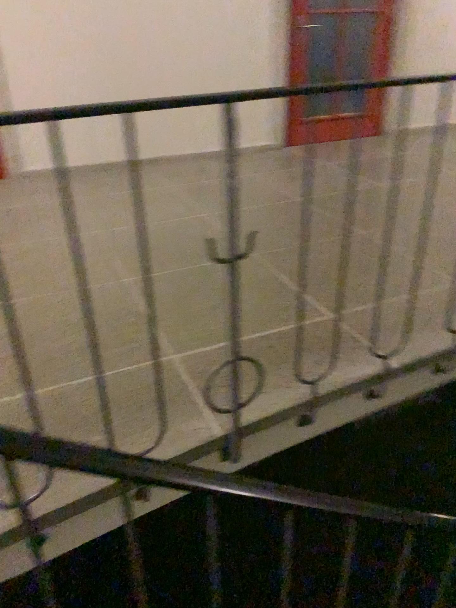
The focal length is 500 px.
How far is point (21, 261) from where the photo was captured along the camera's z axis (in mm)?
2656

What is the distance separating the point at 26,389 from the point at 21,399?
48 millimetres

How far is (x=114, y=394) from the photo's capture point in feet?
5.23

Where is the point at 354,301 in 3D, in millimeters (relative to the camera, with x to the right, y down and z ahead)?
(535, 18, 2121)

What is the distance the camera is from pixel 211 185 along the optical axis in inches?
140

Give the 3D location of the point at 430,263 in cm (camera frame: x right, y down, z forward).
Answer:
(97, -16, 241)

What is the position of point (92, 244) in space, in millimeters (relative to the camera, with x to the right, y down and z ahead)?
(-731, -287, 2740)

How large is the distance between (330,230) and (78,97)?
225cm

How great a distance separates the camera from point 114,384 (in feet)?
5.35

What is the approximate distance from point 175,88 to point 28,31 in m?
1.11

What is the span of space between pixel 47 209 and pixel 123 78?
3.92 feet

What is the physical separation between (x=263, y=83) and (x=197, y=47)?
0.60 m

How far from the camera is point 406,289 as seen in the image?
2180 mm

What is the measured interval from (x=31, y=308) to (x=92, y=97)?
2.24 metres

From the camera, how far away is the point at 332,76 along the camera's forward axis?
4.30 m

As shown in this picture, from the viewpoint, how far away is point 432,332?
188cm

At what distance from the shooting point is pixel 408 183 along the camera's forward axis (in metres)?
3.55

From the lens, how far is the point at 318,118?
4.55m
